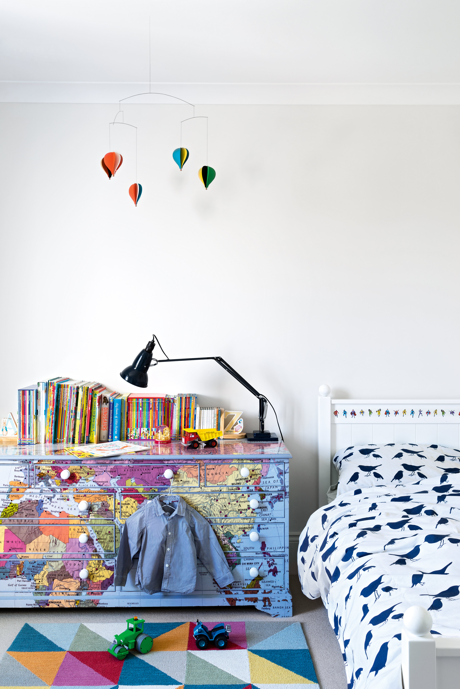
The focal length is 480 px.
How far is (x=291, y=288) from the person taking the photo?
8.75ft

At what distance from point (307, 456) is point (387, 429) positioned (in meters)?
0.46

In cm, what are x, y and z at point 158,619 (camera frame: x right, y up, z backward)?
(-32, -123, -213)

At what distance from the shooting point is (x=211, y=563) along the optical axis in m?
2.16

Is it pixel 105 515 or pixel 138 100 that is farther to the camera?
pixel 138 100

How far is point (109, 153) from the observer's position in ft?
7.82

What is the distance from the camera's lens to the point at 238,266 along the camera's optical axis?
2.66 metres

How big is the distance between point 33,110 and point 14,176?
37 centimetres

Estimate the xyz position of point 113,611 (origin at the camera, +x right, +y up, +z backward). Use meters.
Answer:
(-0.54, -1.23, -2.22)

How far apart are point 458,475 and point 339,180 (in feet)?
5.38

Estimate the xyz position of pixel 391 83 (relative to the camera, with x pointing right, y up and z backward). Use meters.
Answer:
(0.88, 1.43, -2.62)

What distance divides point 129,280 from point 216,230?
0.56 m

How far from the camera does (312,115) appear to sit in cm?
265

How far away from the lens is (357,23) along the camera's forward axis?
209 cm

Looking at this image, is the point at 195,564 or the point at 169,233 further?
the point at 169,233

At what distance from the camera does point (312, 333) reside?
2674mm

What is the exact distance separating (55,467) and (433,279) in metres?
2.20

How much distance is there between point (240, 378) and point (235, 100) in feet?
5.01

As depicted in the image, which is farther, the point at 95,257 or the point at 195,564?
the point at 95,257

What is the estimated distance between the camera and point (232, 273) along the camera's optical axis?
8.73ft

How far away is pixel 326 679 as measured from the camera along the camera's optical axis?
68.9 inches
